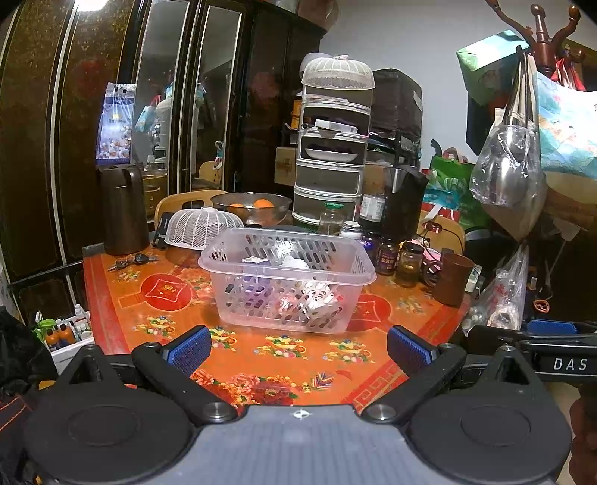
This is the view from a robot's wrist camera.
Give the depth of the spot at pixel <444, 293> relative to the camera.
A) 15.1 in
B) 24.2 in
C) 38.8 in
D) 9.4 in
B)
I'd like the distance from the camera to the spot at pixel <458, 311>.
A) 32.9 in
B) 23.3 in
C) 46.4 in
B)
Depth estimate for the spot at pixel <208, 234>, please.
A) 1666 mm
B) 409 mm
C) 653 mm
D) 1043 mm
C)
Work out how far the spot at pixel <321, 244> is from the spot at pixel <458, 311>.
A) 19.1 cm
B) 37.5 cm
B)
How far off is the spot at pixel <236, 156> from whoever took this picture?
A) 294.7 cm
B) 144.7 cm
B)
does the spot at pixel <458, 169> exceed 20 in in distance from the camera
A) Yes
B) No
A)
